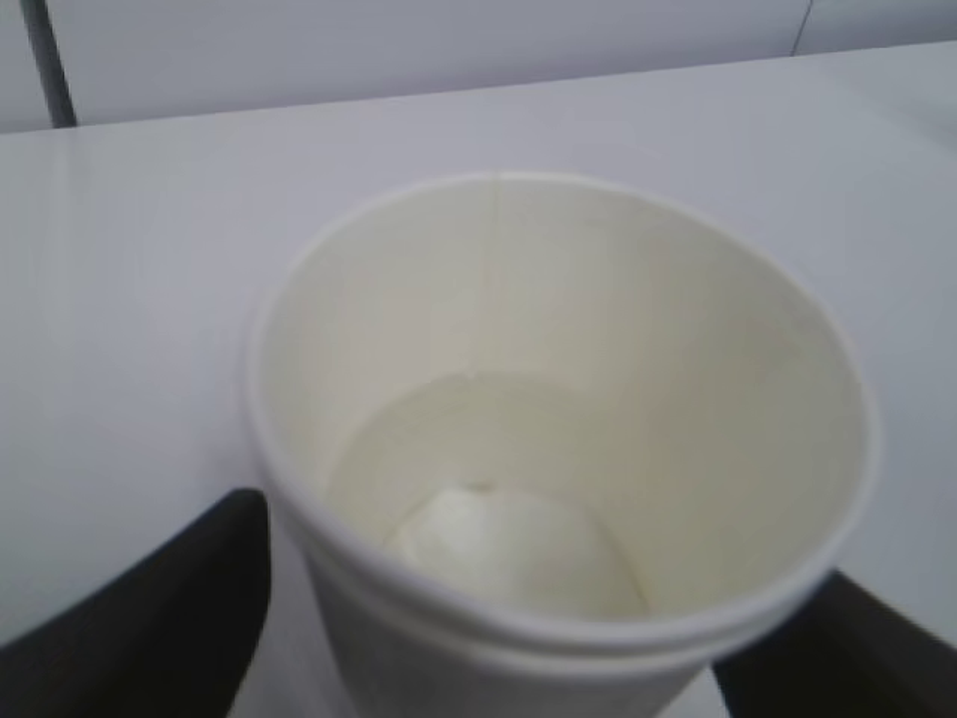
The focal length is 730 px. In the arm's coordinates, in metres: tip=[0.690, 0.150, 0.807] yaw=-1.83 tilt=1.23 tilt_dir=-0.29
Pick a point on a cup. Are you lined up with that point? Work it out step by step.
Cup: at (503, 530)
Going straight down, the gripper lands at: (478, 611)
Error right in the picture ~ 0.005 m
Error up in the picture ~ 0.018 m
Picture right, in the arm's axes = (cos(yaw), sin(yaw)) = (cos(-1.83), sin(-1.83)) = (-0.256, -0.967)
Picture up, in the arm's axes = (-sin(yaw), cos(yaw)) = (0.967, -0.256)
Move = error right * picture right + error up * picture up = 0.005 * (-0.256, -0.967) + 0.018 * (0.967, -0.256) = (0.016, -0.009) m
New position = tip + move = (0.690, 0.150) + (0.016, -0.009) = (0.706, 0.141) m
Distance to move = sqrt(0.016**2 + (-0.009)**2) = 0.018 m
Lined up (within 0.02 m)? 0.018 < 0.02, so yes
